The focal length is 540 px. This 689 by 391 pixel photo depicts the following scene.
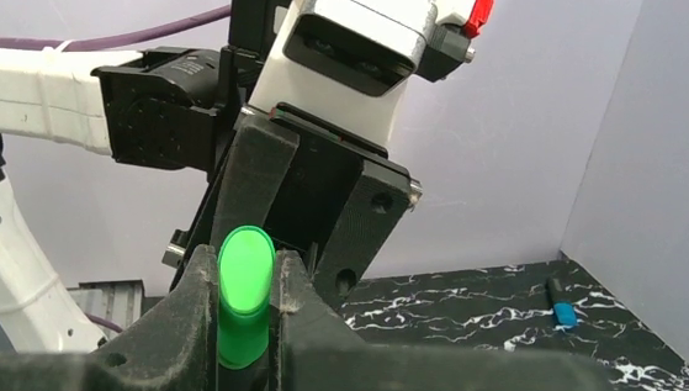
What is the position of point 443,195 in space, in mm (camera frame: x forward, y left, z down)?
(888, -155, 0)

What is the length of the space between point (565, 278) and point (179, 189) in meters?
0.62

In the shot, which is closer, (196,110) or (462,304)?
(196,110)

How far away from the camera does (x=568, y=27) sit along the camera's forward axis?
0.81m

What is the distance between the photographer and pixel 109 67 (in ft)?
0.92

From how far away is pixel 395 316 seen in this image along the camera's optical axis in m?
0.78

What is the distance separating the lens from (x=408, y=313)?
787 millimetres

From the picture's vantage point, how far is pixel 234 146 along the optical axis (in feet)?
0.58

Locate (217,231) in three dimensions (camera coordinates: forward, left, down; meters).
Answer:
(0.184, 0.045, 0.013)

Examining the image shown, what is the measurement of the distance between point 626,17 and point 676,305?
419 millimetres

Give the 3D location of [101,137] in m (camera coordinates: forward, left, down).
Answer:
(0.294, 0.140, -0.034)

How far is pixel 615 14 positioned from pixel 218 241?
0.82m

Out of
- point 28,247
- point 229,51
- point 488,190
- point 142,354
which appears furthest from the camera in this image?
point 488,190

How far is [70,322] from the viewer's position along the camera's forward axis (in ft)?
1.49

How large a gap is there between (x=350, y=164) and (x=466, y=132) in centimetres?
67.7

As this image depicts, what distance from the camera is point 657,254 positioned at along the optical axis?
835 mm

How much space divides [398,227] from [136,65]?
2.133 feet

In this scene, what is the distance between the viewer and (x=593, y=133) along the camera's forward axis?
0.92 meters

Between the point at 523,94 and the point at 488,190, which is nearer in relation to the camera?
the point at 523,94

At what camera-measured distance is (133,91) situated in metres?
0.27

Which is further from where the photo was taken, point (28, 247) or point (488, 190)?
point (488, 190)

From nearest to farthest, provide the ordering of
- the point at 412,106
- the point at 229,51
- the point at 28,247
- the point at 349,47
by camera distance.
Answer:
the point at 349,47 < the point at 229,51 < the point at 28,247 < the point at 412,106

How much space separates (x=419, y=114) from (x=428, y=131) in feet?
0.11
